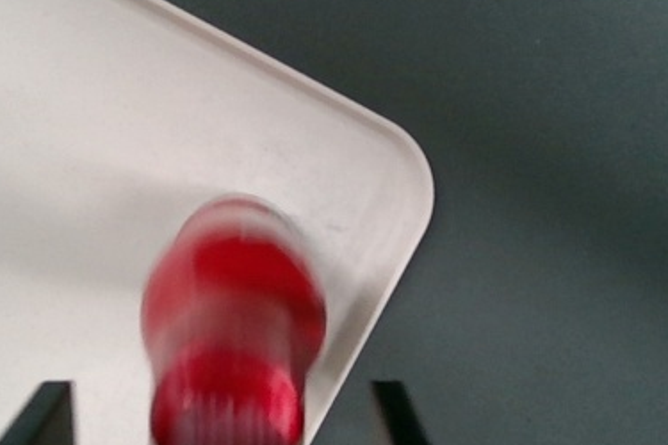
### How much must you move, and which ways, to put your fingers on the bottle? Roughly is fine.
right 5 mm; up 27 mm; back 12 mm

